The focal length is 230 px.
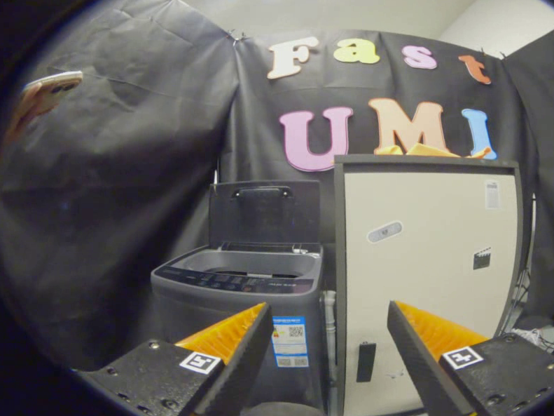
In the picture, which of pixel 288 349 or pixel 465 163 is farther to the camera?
pixel 288 349

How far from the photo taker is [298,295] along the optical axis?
1.157ft

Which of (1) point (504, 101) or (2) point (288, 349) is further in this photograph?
(1) point (504, 101)

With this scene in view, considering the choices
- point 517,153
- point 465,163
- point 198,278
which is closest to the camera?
point 465,163

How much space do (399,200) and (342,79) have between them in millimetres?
817

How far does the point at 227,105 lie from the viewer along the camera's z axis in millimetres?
878

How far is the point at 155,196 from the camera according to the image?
2.200 feet

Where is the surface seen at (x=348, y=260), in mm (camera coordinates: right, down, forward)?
(107, 93, 331)

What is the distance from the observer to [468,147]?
2.241 feet

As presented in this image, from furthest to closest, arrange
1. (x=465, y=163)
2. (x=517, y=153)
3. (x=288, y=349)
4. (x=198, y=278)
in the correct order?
(x=517, y=153) → (x=198, y=278) → (x=288, y=349) → (x=465, y=163)

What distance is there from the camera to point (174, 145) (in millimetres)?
683

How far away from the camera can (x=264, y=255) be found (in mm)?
628

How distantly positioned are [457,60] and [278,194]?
1.253m

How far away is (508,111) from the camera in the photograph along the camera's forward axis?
0.602m

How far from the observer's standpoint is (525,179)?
58.8 cm

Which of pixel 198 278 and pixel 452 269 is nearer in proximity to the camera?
pixel 452 269

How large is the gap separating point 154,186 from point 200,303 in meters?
0.456

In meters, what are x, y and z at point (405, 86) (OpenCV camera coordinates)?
(0.514, -0.621, 0.752)

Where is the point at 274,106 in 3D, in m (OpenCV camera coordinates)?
(-0.035, -0.498, 0.913)

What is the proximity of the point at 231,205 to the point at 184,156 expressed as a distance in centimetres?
28.2

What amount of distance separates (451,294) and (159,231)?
806 millimetres

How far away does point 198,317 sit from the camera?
0.390 metres

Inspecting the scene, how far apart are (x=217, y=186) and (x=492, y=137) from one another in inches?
45.88
